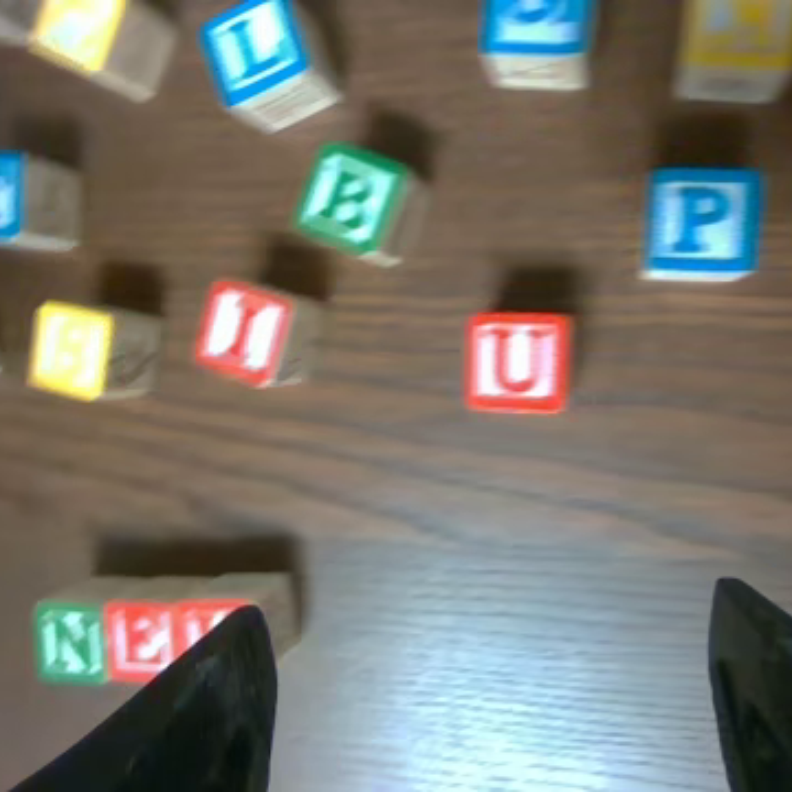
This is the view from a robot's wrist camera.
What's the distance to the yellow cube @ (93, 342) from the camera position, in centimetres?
25.3

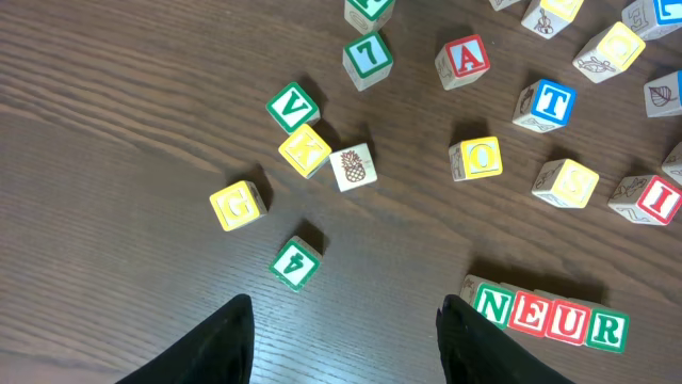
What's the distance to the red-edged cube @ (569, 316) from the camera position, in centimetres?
26.5

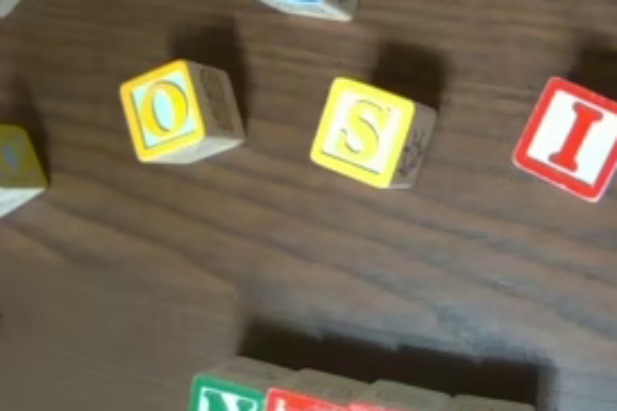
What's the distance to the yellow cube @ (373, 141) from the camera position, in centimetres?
24.3

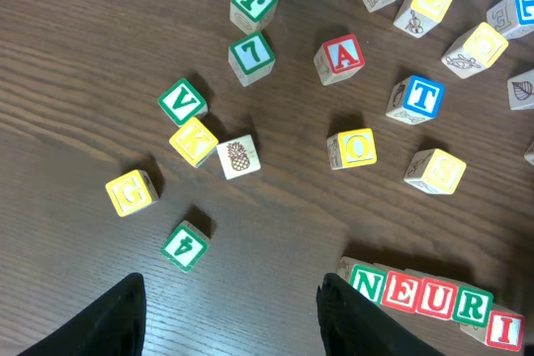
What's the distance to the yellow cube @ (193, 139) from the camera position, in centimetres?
26.5

